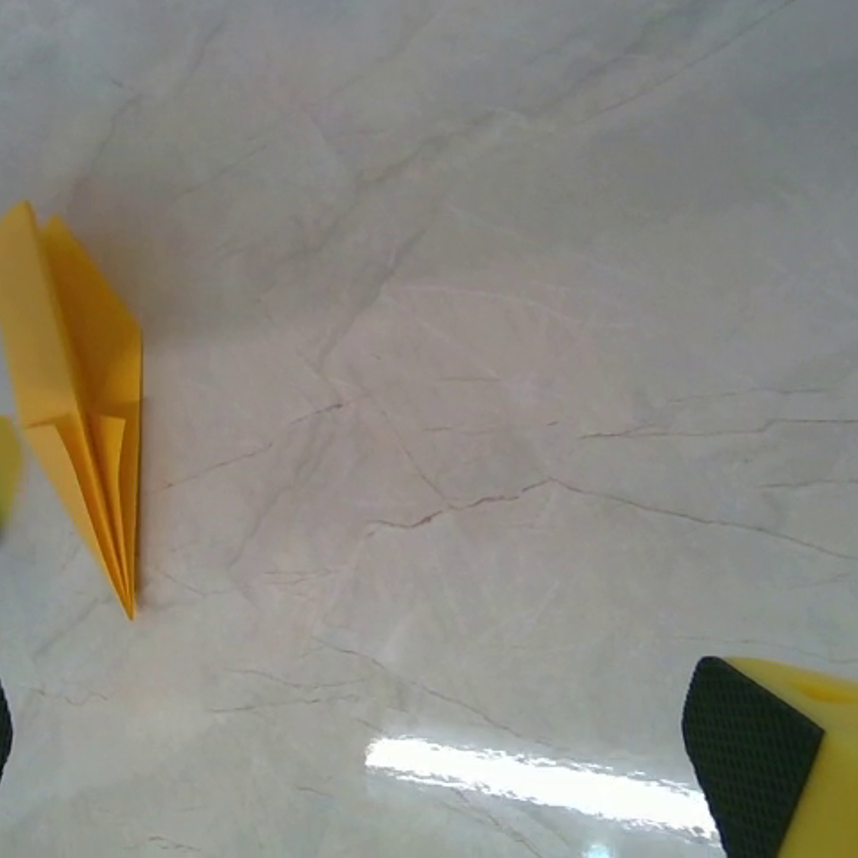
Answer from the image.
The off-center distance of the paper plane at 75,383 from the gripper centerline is 11.7 cm left.
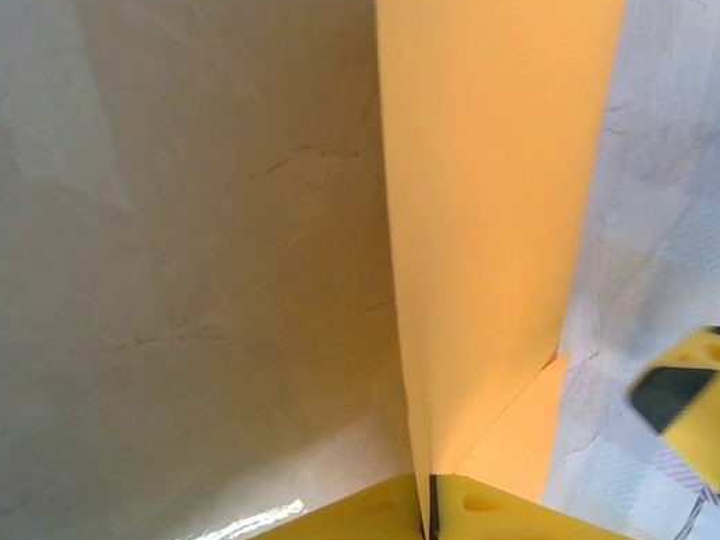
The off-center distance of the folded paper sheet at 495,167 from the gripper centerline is 1.3 cm right.
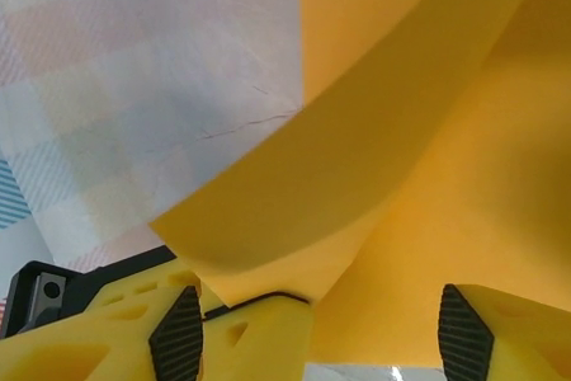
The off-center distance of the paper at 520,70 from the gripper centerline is 3.6 cm right.
